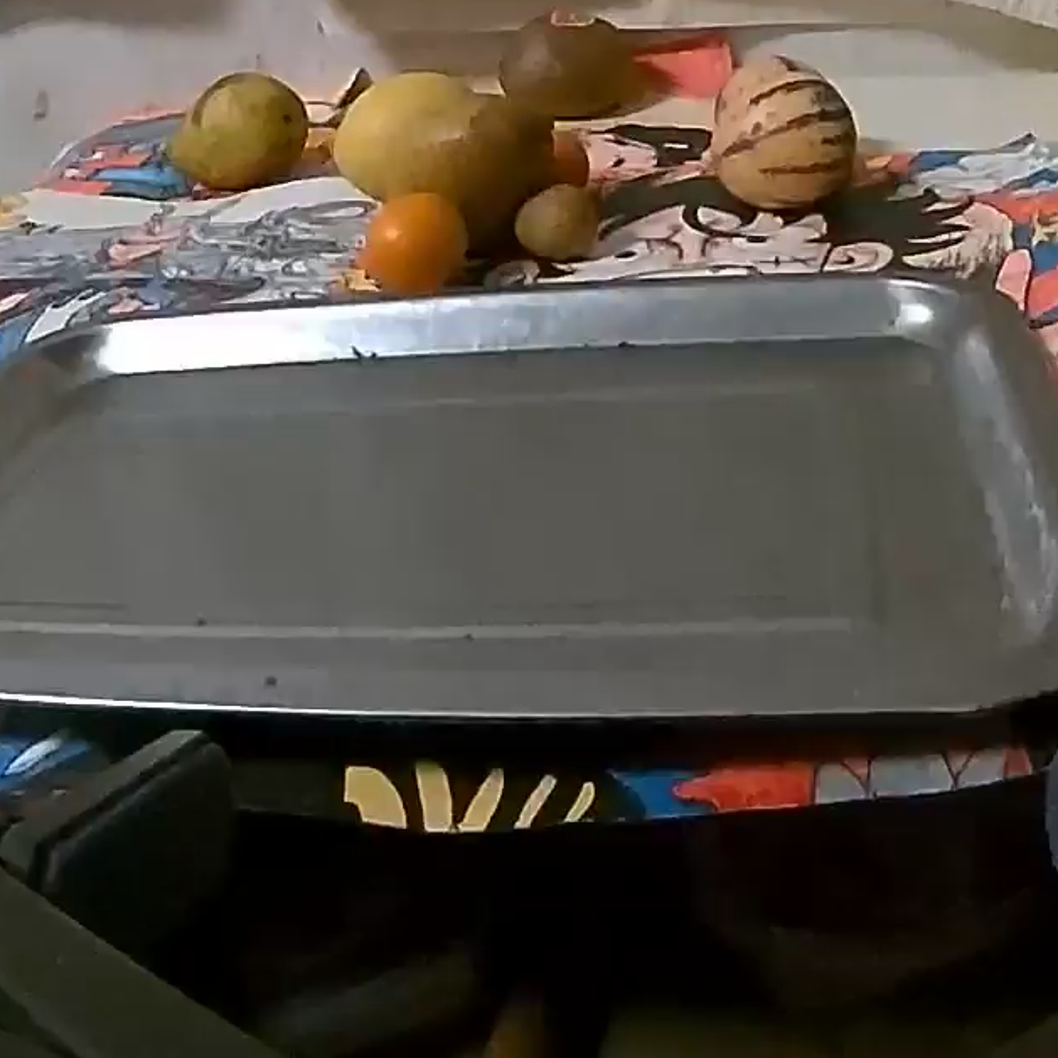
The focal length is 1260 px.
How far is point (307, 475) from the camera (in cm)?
30.9
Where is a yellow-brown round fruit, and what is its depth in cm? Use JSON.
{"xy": [246, 127], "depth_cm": 53.5}
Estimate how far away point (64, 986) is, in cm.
6.4
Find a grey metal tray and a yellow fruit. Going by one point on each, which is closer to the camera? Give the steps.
Grey metal tray: pixel (723, 499), depth ≈ 28.0 cm
Yellow fruit: pixel (415, 248), depth ≈ 40.2 cm
Compare the depths: 28.0 < 40.2
Answer: grey metal tray
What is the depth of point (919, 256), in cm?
40.8
